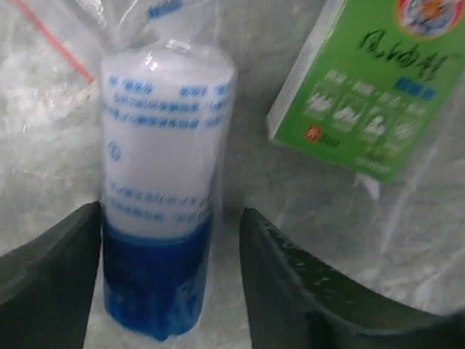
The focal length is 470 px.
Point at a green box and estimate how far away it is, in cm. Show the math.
Location: (413, 7)
Endpoints: (319, 18), (453, 85)
Size in pixels = √((453 − 319)² + (85 − 18)²) = 150 px
Physical size ≈ 3.6 cm
Depth = focal length × physical size ÷ size in pixels = 470 × 3.6 ÷ 150 = 11.3 cm
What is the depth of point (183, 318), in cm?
13.4
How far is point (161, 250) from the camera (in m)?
0.122
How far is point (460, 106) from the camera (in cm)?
13.1
